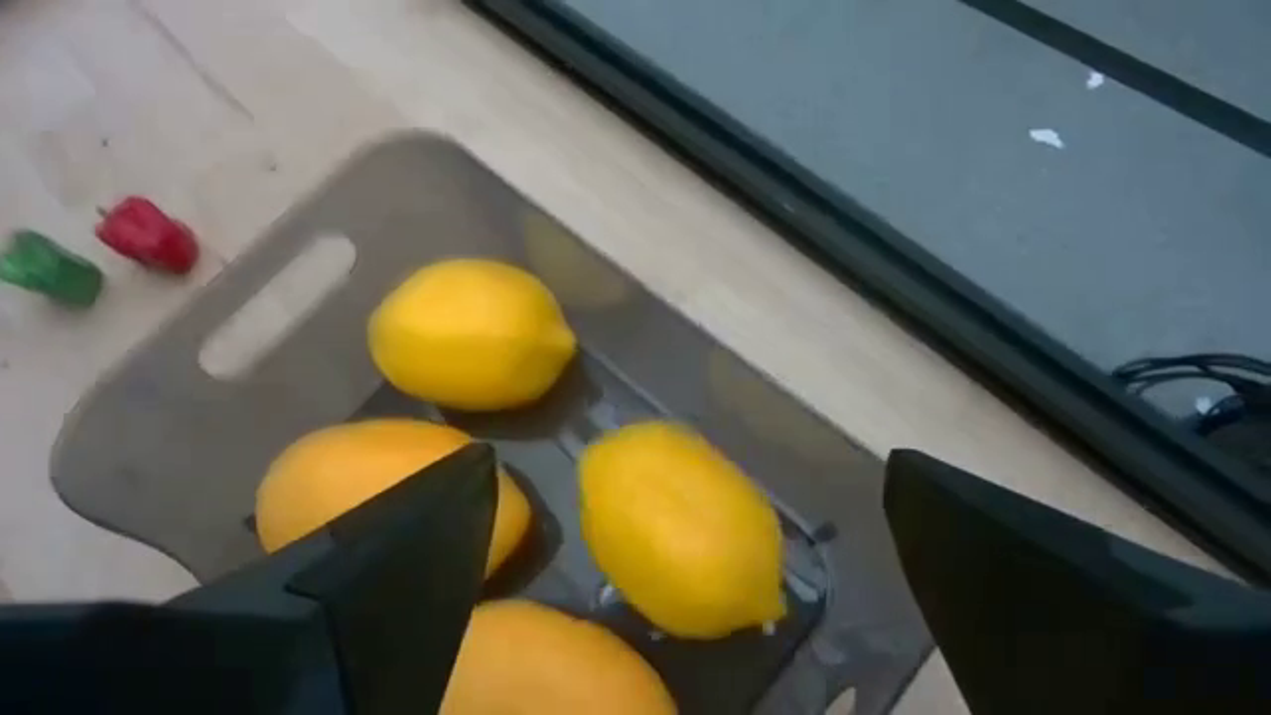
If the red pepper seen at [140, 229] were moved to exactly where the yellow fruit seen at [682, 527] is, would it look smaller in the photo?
No
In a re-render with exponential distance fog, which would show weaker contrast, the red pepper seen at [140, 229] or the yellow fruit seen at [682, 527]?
The red pepper
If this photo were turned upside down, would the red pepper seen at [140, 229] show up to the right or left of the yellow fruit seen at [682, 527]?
Right
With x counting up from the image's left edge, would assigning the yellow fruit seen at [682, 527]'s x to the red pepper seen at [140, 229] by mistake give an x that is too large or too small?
Too large
